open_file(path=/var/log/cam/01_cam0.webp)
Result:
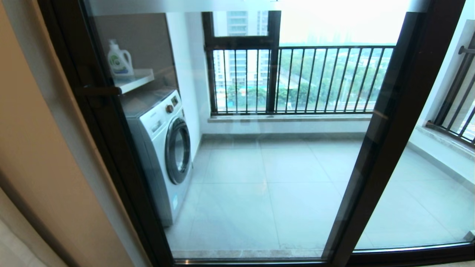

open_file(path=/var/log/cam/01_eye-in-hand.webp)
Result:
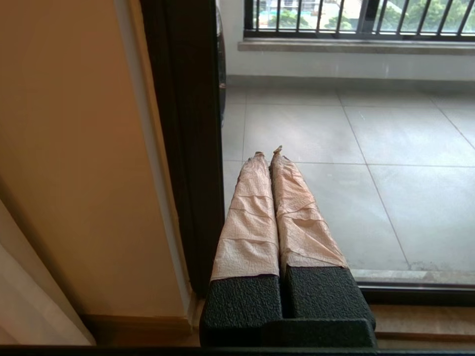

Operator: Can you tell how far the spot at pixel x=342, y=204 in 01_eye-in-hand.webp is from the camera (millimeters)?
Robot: 1374
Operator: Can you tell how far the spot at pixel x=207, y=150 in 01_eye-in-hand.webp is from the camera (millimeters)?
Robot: 635
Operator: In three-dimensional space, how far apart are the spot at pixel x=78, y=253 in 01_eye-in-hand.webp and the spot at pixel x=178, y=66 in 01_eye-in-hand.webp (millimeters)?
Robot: 469
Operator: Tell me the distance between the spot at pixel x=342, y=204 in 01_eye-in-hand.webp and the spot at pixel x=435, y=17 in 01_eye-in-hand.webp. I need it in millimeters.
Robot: 1520
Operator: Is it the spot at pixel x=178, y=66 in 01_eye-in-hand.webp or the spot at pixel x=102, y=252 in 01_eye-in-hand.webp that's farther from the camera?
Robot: spot at pixel x=102, y=252 in 01_eye-in-hand.webp
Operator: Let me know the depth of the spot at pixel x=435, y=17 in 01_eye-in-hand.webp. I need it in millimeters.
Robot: 2006
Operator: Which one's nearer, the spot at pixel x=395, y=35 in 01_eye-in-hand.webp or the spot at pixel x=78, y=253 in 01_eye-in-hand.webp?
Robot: spot at pixel x=78, y=253 in 01_eye-in-hand.webp
